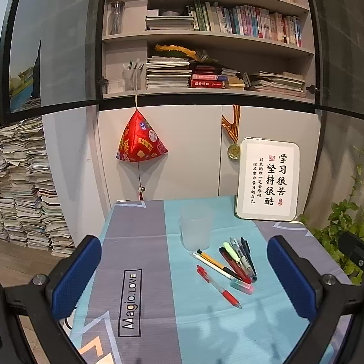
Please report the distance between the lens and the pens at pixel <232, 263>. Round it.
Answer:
16 in from the camera.
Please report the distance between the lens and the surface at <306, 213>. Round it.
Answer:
42 in from the camera.
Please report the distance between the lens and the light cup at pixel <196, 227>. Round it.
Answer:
17 in from the camera.
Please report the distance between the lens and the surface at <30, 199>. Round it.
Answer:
36 in from the camera.
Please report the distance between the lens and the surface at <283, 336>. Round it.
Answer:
9 in from the camera.
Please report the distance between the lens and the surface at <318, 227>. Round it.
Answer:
38 in from the camera.
